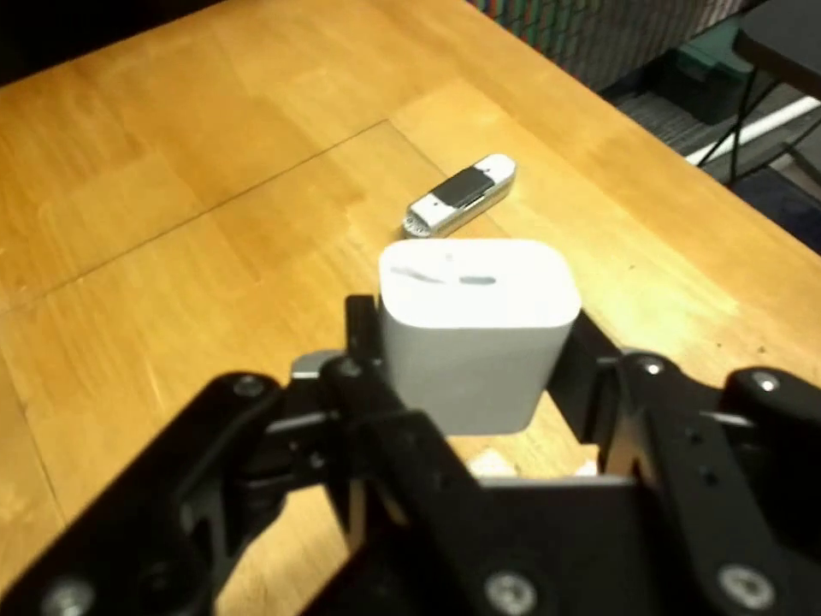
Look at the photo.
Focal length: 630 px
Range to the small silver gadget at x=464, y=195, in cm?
Somewhere near 39.9 cm.
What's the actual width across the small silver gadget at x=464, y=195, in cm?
I'd put it at 2.9 cm.
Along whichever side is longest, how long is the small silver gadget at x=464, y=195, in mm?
Around 89 mm, longest side.
